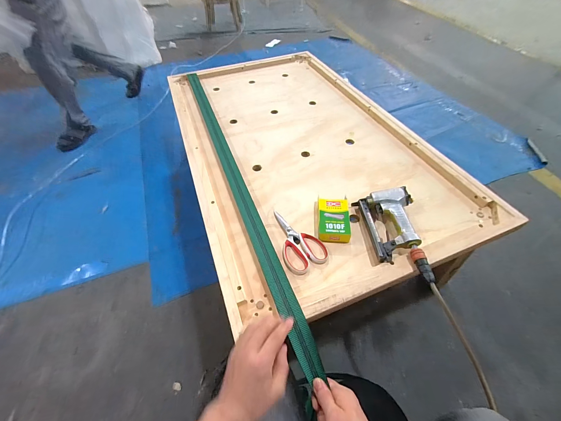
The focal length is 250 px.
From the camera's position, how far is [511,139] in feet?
4.614

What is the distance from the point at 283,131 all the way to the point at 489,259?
3.058 feet

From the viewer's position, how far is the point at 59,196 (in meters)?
1.177

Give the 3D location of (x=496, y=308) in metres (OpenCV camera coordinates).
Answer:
(0.766, 0.348, 0.887)

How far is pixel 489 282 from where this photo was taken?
3.054 ft

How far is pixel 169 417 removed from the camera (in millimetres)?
681

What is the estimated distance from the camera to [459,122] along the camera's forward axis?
1.470m

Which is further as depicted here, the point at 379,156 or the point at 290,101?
the point at 290,101

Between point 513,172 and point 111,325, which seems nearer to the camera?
point 111,325

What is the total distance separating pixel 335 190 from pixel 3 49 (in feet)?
4.563

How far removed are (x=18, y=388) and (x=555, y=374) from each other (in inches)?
63.61

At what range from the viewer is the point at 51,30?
1.175 meters

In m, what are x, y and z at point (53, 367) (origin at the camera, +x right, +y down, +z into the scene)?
(-0.697, 0.481, 0.770)

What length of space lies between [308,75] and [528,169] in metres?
1.166

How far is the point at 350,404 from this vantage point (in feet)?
1.261

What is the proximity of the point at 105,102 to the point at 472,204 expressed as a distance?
6.852 ft

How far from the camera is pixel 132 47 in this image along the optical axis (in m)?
1.982

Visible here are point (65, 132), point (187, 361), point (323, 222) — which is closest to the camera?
point (323, 222)

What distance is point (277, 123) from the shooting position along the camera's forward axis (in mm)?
947

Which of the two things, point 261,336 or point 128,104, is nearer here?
point 261,336

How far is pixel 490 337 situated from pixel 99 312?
1.295 meters

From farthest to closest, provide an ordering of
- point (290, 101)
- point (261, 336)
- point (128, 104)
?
point (128, 104) > point (290, 101) > point (261, 336)

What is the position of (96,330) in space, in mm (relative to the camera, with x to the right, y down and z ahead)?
(-616, 400, 839)
